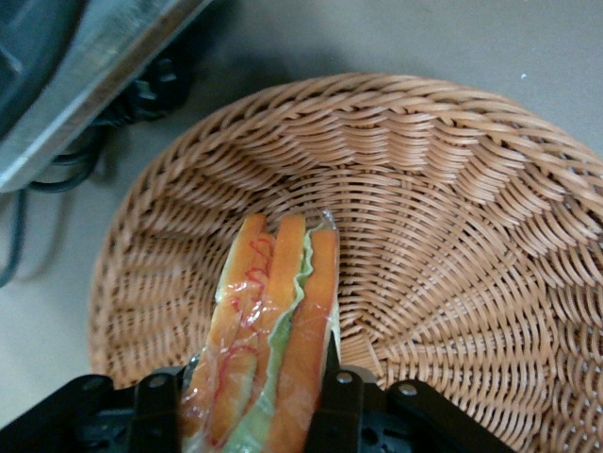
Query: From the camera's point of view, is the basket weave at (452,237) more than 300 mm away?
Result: No.
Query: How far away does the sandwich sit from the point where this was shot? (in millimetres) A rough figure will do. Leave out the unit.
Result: 138
